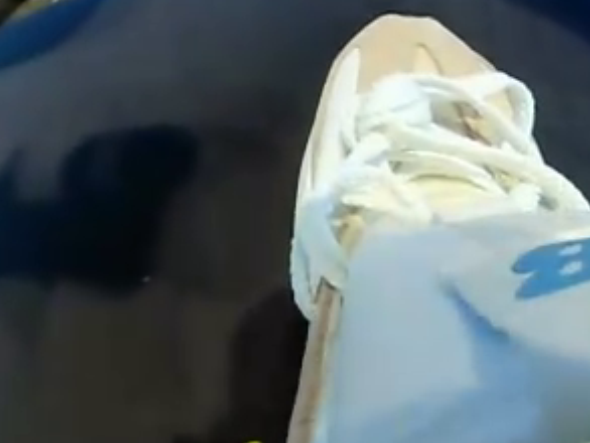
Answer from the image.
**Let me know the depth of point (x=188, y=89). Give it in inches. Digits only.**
9.5

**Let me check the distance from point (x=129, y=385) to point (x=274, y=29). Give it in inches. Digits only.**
8.6

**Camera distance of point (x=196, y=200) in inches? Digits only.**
8.5

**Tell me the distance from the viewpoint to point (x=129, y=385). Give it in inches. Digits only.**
7.4

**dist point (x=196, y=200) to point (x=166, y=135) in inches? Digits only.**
1.9

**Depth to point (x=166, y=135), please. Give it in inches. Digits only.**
9.1

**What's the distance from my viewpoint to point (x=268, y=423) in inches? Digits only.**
6.8

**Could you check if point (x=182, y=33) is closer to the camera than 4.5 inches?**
no

